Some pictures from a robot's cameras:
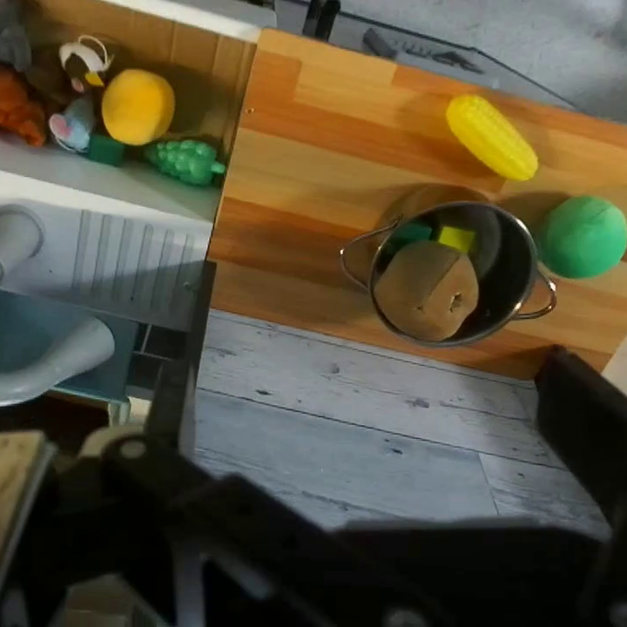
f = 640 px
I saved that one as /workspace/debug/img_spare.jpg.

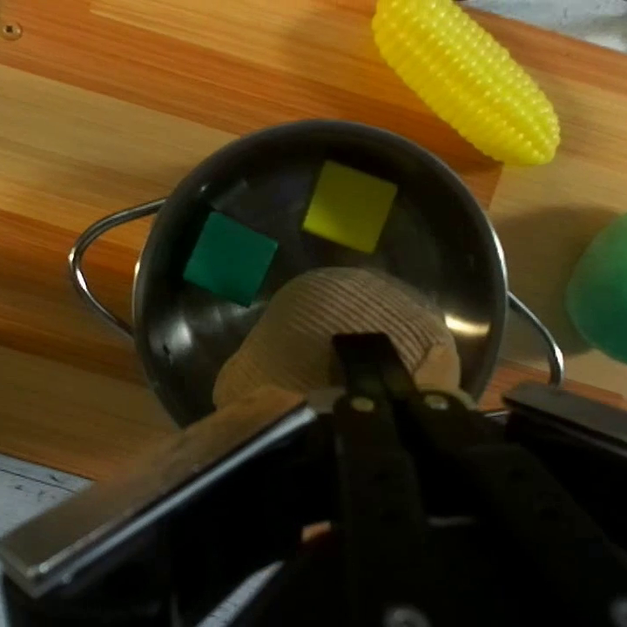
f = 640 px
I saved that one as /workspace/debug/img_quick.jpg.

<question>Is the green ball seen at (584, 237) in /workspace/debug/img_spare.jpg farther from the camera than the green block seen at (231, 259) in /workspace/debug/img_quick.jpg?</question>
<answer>Yes.</answer>
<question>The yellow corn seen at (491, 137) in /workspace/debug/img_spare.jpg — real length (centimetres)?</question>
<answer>About 8.9 centimetres.</answer>
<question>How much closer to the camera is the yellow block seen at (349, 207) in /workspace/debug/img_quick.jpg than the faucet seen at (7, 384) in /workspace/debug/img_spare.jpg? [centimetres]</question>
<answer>15.8 centimetres.</answer>
